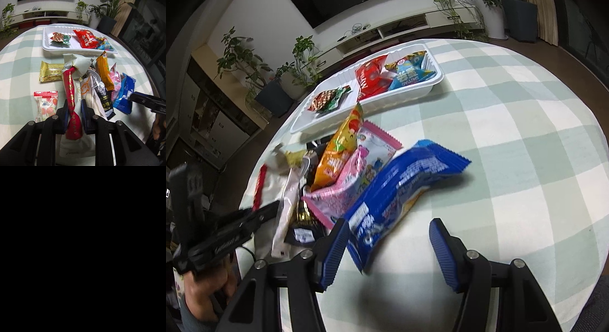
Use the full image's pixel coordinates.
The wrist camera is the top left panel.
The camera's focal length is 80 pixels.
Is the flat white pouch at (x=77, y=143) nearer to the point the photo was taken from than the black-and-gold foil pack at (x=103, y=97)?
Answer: yes
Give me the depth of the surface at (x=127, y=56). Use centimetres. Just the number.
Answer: 37.3
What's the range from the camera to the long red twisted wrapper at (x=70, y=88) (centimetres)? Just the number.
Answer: 9.5
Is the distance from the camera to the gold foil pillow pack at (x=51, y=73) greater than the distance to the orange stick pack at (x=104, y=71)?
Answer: no
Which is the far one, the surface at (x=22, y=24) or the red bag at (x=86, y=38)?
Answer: surface at (x=22, y=24)
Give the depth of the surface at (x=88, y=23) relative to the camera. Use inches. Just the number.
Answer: 62.8
